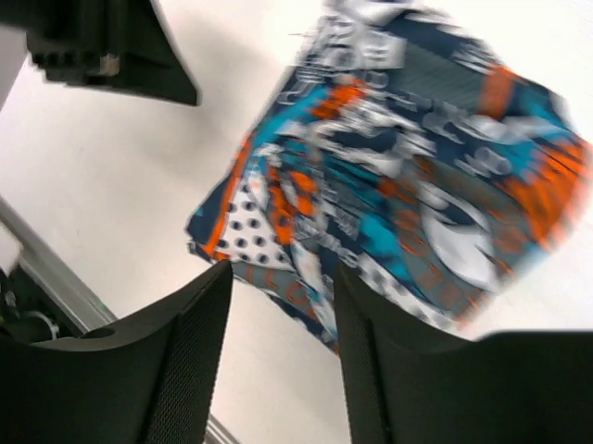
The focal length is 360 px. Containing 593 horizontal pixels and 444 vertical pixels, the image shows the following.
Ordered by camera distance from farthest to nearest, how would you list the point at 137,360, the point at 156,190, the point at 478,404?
the point at 156,190 > the point at 137,360 > the point at 478,404

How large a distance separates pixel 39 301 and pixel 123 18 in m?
0.41

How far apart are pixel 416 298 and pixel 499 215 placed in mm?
92

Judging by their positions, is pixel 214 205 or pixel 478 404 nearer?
pixel 478 404

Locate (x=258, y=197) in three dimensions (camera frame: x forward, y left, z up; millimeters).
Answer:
(373, 40, 31)

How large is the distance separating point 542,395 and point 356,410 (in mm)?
70

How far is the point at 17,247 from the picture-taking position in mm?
482

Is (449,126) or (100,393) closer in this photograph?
(100,393)

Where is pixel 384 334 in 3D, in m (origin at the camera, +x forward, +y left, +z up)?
(0.075, -0.018, -0.022)

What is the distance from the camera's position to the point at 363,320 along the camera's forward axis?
0.282 feet

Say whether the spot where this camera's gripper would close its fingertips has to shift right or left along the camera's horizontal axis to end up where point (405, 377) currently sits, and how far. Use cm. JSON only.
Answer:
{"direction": "right", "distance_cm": 2.2}

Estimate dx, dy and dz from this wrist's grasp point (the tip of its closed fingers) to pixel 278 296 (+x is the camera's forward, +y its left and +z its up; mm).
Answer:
(218, 12, -53)

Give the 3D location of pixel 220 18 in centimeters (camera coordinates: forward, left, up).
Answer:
(39.7, 8.4, 23.1)

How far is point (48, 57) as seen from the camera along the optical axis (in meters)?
0.21

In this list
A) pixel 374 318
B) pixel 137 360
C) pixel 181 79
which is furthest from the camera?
pixel 181 79

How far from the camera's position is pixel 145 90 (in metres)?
0.26

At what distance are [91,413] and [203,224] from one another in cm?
35.1

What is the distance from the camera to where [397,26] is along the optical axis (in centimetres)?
33.5

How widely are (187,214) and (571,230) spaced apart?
37.2 cm

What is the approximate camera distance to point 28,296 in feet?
1.56

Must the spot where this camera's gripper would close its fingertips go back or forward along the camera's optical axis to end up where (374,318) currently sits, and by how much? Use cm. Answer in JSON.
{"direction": "back", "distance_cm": 6.3}

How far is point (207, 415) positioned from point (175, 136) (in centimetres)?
36.4

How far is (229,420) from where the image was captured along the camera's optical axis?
402 mm

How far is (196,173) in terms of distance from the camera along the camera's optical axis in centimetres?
40.9

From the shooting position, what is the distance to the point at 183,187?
0.41m

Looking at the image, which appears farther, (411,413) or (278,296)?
(278,296)

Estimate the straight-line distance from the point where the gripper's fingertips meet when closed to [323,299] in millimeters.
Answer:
186
